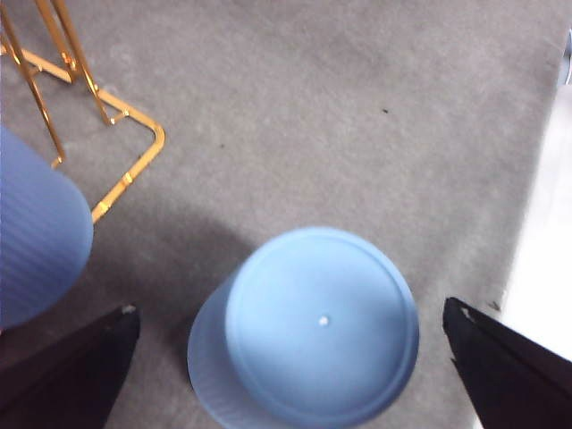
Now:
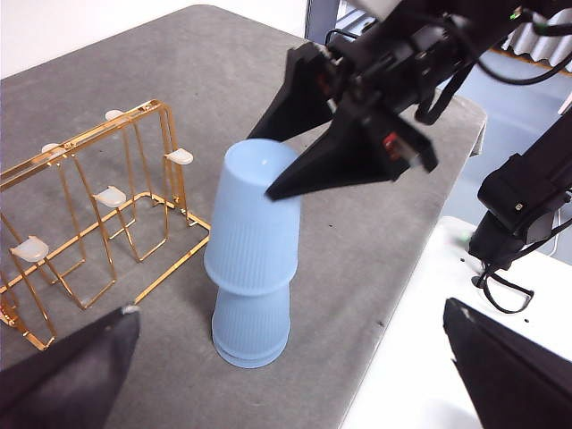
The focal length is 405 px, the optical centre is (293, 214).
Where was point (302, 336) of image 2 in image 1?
hidden
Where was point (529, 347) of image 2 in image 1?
on the gripper
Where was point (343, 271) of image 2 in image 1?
[420, 205]
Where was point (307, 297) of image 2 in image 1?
hidden
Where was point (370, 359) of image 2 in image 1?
hidden
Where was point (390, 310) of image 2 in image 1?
[506, 279]
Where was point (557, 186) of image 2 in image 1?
out of view
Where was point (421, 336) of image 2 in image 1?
[559, 322]
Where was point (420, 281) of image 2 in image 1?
[546, 215]
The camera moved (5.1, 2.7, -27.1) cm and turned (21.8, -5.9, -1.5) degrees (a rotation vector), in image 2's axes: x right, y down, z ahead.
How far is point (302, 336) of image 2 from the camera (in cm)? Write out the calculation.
Same point in image 1: hidden, so can't triangulate
Estimated depth ~ 45.6 cm
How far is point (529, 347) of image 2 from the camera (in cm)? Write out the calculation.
Same point in image 1: it moves with the camera, so can't triangulate
Estimated depth ~ 9.0 cm
